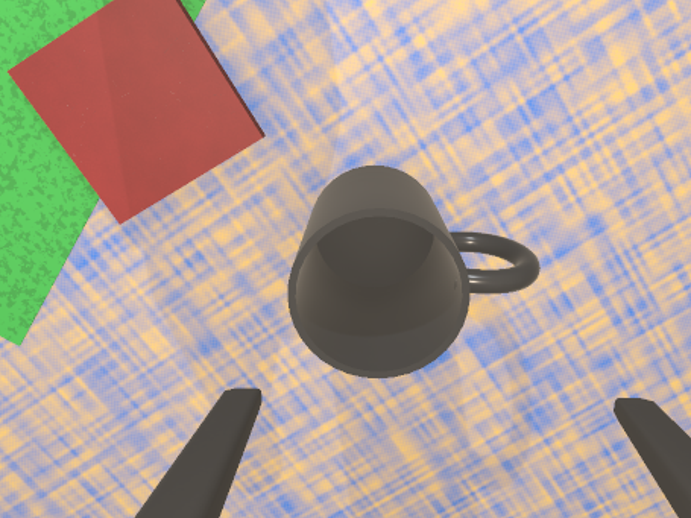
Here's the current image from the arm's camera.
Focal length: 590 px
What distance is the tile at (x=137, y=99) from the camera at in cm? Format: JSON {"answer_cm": 28.0}
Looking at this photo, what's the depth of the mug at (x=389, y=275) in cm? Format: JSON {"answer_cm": 31.0}
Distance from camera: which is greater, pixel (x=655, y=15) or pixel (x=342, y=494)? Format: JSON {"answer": "pixel (x=342, y=494)"}
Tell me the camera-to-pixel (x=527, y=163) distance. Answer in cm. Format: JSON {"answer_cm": 29.2}
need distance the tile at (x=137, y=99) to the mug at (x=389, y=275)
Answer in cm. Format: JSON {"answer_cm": 15.1}
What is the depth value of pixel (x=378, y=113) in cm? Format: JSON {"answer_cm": 28.7}
